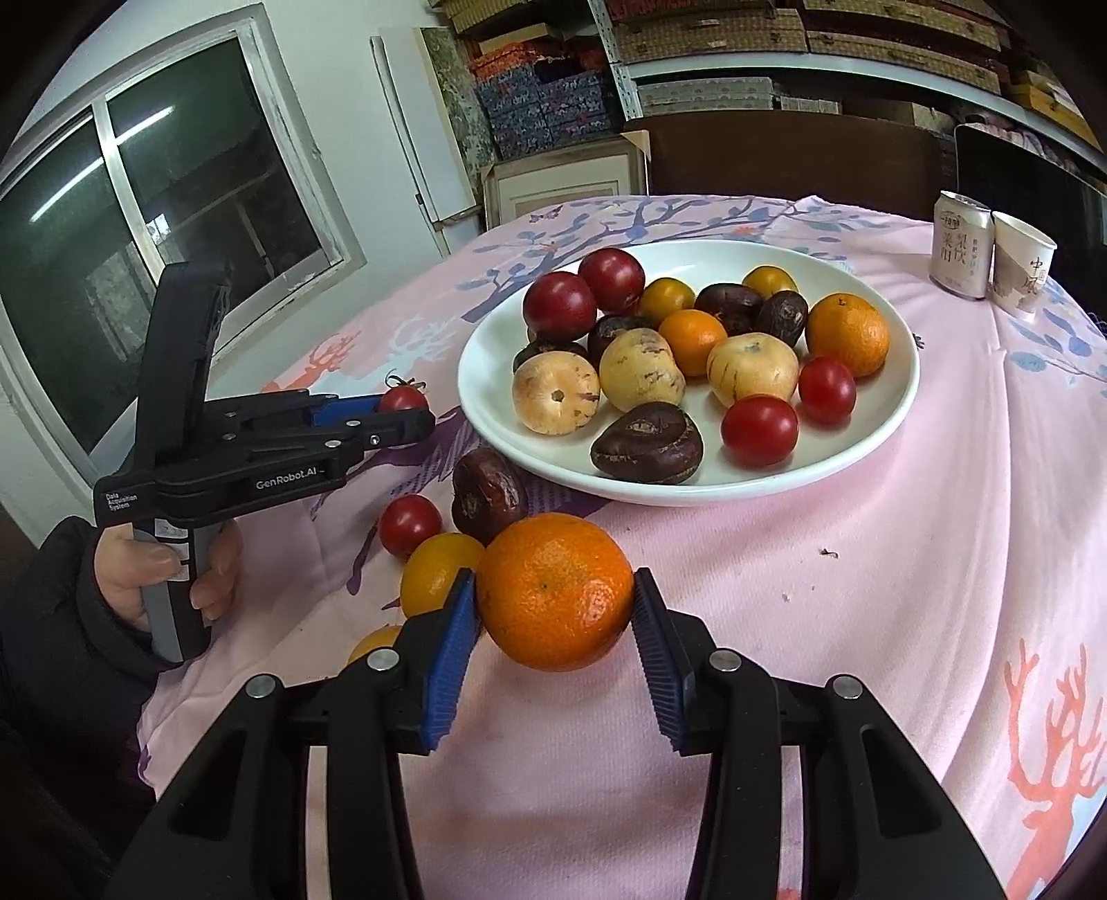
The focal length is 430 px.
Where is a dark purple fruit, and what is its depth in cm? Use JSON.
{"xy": [655, 445], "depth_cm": 15.4}
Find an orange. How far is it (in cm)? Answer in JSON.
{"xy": [555, 582], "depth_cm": 10.9}
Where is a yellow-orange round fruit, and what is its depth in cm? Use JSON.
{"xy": [690, 332], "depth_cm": 19.5}
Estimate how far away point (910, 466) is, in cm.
14.5
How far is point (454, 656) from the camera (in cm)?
9.0
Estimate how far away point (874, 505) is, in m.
0.142
